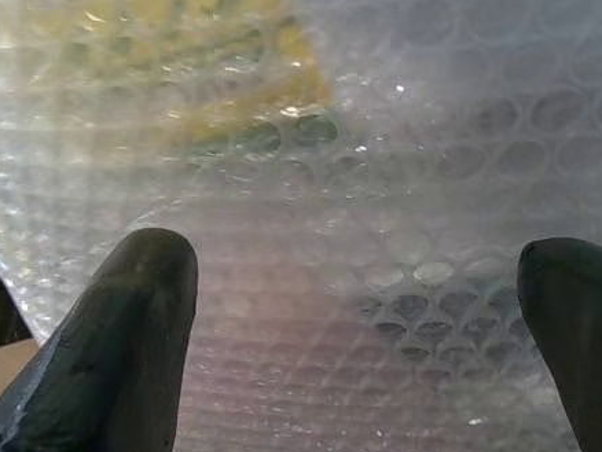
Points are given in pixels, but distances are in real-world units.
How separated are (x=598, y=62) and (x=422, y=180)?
36 millimetres

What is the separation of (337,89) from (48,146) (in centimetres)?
6.9

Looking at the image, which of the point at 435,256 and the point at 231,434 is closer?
the point at 435,256

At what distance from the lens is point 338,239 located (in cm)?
12.1

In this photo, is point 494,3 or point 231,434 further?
point 231,434

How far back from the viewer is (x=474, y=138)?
0.100 meters

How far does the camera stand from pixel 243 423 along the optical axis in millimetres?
177

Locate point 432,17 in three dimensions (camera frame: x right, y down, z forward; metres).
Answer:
(0.022, -0.035, 0.092)

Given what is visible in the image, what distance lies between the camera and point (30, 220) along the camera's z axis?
0.146 m

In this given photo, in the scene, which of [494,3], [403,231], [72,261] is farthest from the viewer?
[72,261]

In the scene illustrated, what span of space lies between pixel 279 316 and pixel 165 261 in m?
0.060

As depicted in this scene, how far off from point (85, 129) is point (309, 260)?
57mm

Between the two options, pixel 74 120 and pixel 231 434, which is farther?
pixel 231 434

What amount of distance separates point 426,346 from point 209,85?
7.9 centimetres

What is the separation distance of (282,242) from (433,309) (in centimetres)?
3.8

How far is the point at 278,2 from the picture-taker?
97mm

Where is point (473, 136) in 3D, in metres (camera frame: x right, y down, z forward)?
(0.031, -0.016, 0.100)

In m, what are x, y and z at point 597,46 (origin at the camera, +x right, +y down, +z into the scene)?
(0.047, -0.029, 0.088)

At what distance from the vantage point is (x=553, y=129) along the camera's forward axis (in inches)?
3.80

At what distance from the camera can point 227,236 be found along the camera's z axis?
0.128m

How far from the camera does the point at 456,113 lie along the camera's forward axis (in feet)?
0.323

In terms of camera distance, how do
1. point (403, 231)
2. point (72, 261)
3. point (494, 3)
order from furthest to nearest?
1. point (72, 261)
2. point (403, 231)
3. point (494, 3)

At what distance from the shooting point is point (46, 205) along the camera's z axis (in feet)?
0.459
